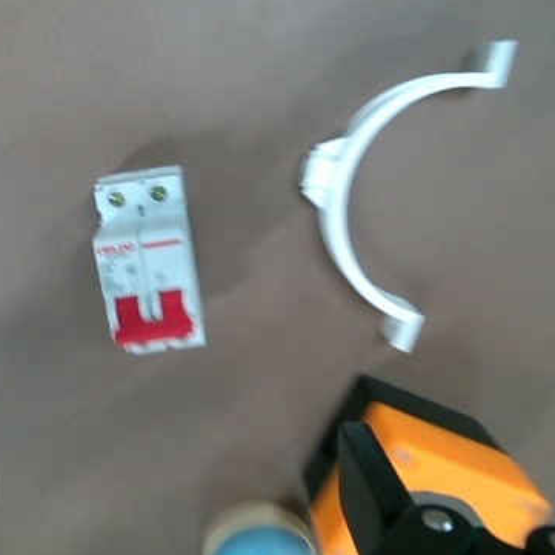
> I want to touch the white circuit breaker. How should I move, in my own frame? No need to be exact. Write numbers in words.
one centimetre to the left, four centimetres up, seven centimetres forward
